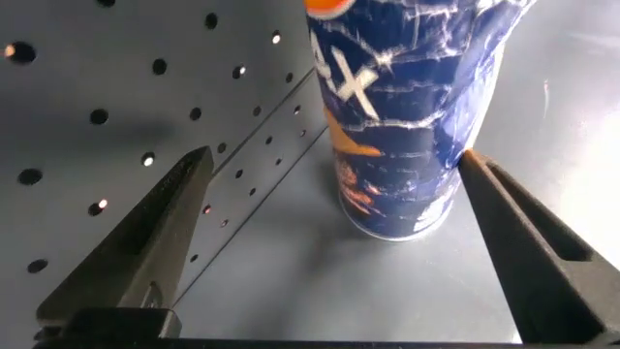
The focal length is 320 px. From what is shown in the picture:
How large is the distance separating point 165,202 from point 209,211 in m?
0.07

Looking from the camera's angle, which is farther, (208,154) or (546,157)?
(546,157)

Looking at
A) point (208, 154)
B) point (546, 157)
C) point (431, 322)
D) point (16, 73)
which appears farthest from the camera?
point (546, 157)

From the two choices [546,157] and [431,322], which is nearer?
[431,322]

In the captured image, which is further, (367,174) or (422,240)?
(422,240)

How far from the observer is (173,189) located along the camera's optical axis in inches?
3.90

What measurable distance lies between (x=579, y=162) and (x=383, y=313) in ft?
0.50

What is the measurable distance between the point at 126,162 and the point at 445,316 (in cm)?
16.0

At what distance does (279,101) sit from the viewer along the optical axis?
0.533 feet

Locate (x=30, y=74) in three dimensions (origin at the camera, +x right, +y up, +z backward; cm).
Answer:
(-6.9, 2.6, -7.8)

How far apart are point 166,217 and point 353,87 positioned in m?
0.07

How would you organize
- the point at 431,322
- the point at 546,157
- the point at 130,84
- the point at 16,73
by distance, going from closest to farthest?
the point at 16,73, the point at 130,84, the point at 431,322, the point at 546,157

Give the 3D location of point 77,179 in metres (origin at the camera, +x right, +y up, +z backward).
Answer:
(-0.074, -0.001, -0.100)

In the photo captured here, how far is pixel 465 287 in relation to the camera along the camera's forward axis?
16.5 centimetres

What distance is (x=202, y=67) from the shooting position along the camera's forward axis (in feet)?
0.38

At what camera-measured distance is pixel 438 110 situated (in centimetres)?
9.3

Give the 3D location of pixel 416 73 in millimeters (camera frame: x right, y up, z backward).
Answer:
(27, 27, -82)

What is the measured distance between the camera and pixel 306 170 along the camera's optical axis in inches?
8.11

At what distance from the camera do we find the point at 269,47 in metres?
0.14

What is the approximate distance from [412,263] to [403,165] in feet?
0.26

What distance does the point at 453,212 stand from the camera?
7.24 inches

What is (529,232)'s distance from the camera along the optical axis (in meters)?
0.08

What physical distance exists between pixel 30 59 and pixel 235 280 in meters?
0.14
